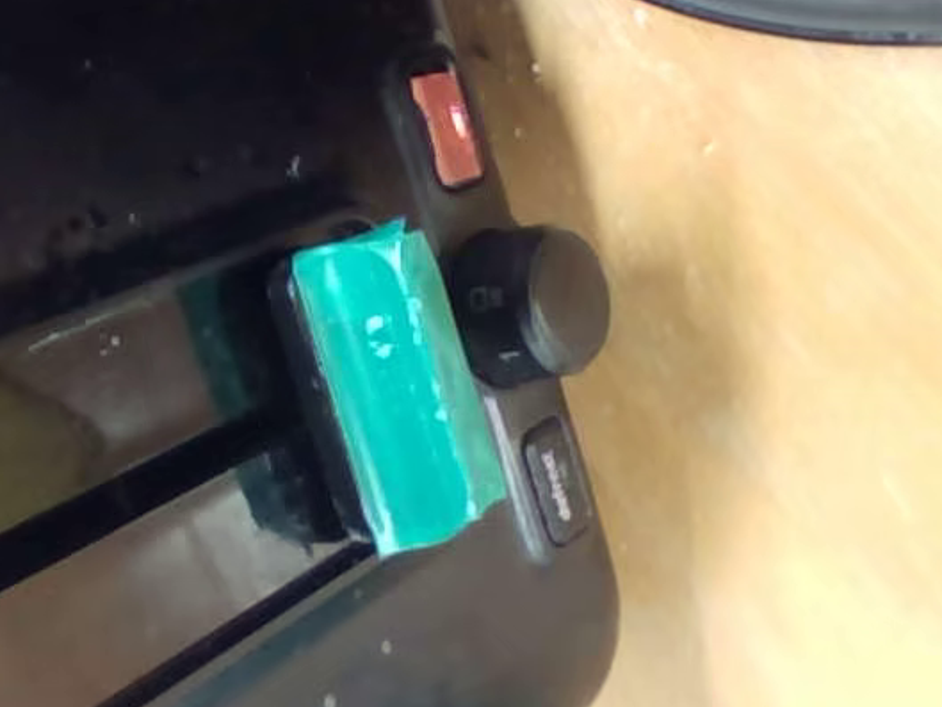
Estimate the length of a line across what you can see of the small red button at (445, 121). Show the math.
Actual span: about 2.9 cm
Opposite edges: (431, 74), (466, 186)
Span in pixels = sqrt((466 - 431)^2 + (186 - 74)^2) = 117 px
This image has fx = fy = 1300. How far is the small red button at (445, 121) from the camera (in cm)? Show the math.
Distance from the camera = focal length * actual span / span in pixels = 1300 * 2.9 / 117 = 32.2 cm
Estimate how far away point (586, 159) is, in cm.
35.4
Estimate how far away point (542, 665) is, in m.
0.330
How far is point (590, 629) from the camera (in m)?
0.346
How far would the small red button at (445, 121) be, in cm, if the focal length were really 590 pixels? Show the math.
Distance from the camera = focal length * actual span / span in pixels = 590 * 2.9 / 117 = 14.6 cm
